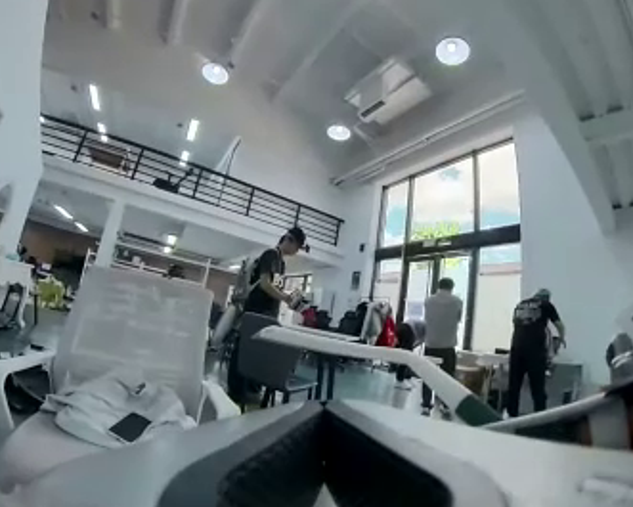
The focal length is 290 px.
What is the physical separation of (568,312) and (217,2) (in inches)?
283.18

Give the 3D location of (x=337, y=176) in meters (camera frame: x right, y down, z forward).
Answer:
(0.542, -1.963, 7.228)

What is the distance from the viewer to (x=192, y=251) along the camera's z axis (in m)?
6.14

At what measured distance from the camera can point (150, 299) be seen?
0.85 metres

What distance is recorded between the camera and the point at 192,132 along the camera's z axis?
555.6cm

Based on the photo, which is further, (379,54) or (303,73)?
(303,73)

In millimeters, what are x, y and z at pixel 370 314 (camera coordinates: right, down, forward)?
(999, 1144, 5250)

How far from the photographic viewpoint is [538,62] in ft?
3.92

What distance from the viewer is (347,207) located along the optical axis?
7.21m

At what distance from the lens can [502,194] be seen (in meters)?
4.17

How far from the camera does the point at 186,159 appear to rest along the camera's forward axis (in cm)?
594.6

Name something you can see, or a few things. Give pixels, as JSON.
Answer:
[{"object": "squeegee", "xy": [352, 354]}]

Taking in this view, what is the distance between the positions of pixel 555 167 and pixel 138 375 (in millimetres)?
4890

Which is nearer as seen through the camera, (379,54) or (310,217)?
(379,54)

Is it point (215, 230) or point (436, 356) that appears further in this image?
point (215, 230)

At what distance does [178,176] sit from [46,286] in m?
3.25

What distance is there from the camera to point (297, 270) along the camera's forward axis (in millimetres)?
7385

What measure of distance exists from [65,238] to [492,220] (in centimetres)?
774.8
